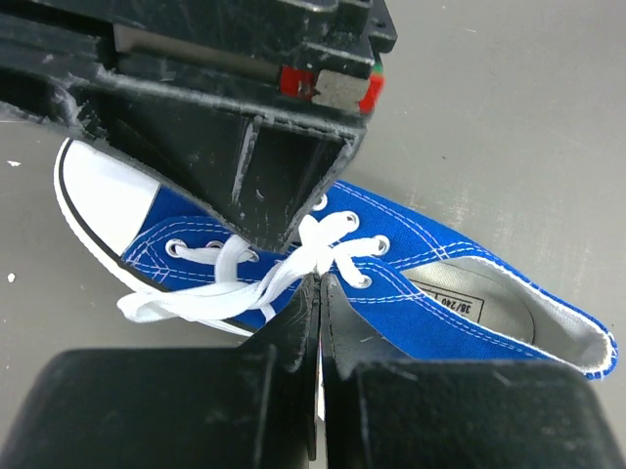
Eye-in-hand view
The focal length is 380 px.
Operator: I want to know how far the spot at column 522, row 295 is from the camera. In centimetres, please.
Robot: About 16.2 centimetres
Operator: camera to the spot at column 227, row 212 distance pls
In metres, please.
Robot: About 0.128 metres
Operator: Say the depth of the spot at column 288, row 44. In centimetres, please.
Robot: About 6.1 centimetres
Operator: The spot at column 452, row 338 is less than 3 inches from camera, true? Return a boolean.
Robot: False
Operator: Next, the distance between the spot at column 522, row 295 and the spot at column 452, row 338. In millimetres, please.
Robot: About 35 millimetres
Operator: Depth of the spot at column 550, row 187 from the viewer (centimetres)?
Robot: About 23.6 centimetres
